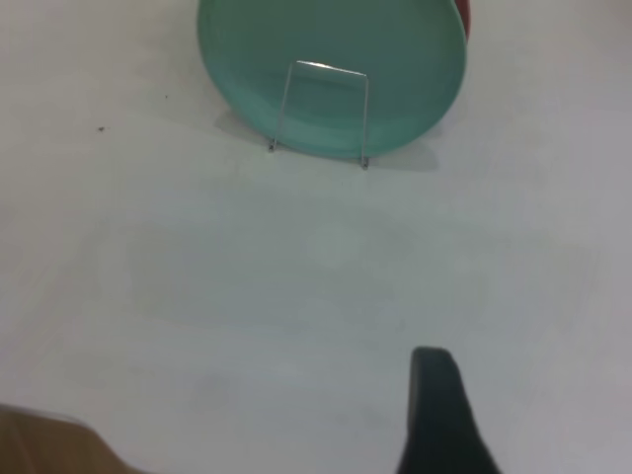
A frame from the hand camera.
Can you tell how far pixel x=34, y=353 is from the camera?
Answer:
roughly 16.9 in
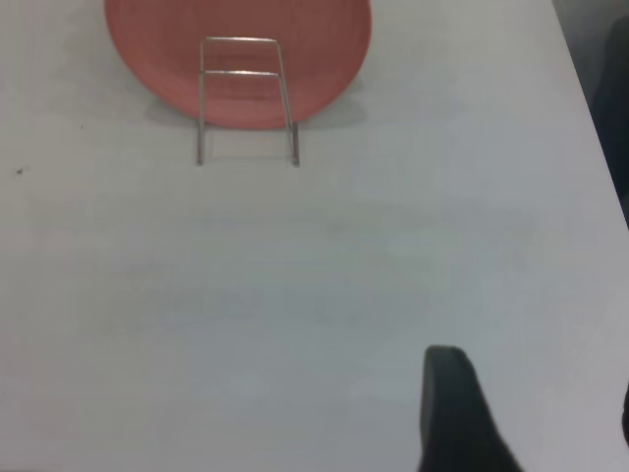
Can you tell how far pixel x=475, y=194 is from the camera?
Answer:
roughly 20.6 in
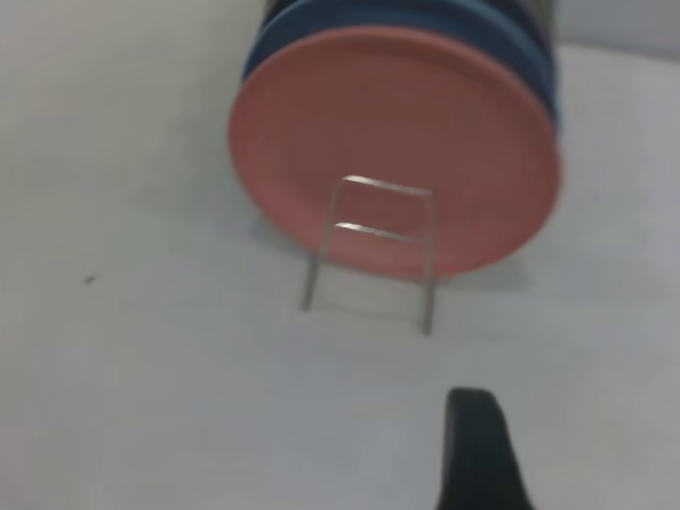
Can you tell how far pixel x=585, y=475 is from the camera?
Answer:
roughly 18.0 in
